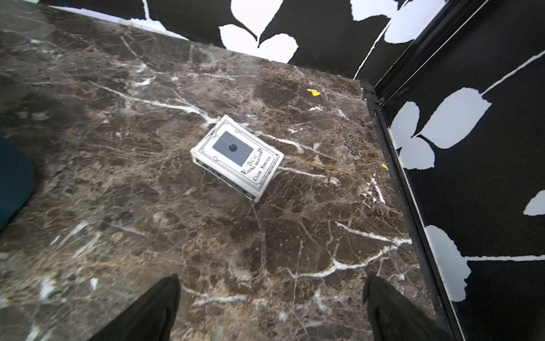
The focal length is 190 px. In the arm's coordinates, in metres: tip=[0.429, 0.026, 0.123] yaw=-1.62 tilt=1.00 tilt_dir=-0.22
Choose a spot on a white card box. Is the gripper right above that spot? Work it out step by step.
White card box: pixel (237, 157)
Going straight down, the gripper lands at: (242, 286)
Error right in the picture: about -0.019 m
Error up in the picture: about 0.120 m
Picture right, in the arm's axes = (cos(yaw), sin(yaw)) = (cos(-1.62), sin(-1.62)) = (-0.049, -0.999)
Picture up, in the arm's axes = (-sin(yaw), cos(yaw)) = (0.999, -0.049)
Move = error right * picture right + error up * picture up = -0.019 * (-0.049, -0.999) + 0.120 * (0.999, -0.049) = (0.121, 0.013) m
Target = tip + move = (0.429, 0.026) + (0.121, 0.013) = (0.550, 0.039) m
Distance to move = sqrt(0.121^2 + 0.013^2) = 0.122 m
Lined up (within 0.02 m)? 0.122 >= 0.02, so no
